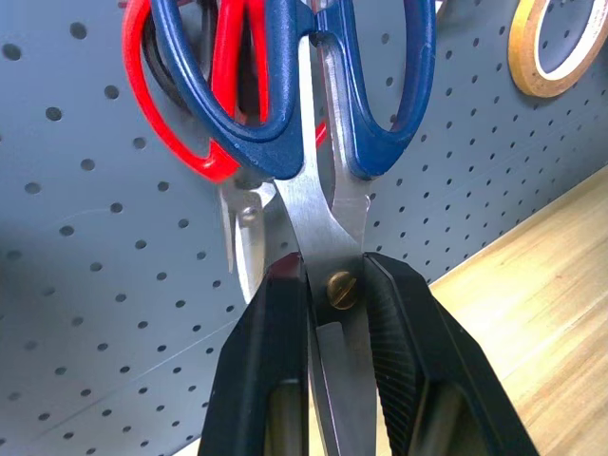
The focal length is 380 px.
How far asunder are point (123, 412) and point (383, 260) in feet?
0.785

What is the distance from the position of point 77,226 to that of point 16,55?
77 millimetres

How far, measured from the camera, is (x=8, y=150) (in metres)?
0.156

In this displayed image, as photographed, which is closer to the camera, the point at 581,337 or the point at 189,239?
the point at 189,239

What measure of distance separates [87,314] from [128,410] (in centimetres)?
8.6

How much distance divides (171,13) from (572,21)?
0.347m

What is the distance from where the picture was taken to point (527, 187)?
0.382 m

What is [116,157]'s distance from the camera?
0.581 ft

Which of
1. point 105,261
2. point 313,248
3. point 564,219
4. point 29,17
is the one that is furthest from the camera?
point 564,219

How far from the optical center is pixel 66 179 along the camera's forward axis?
0.561 feet

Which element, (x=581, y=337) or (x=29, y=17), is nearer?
(x=29, y=17)

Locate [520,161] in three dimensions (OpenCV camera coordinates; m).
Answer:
(0.204, -0.064, 0.352)

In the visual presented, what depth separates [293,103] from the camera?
3.29 inches

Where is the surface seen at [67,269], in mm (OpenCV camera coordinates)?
(-121, 20, 190)

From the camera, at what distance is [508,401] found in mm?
60

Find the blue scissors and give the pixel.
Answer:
(328, 143)

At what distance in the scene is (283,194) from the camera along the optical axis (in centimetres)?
8.6

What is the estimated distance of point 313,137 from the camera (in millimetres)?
89
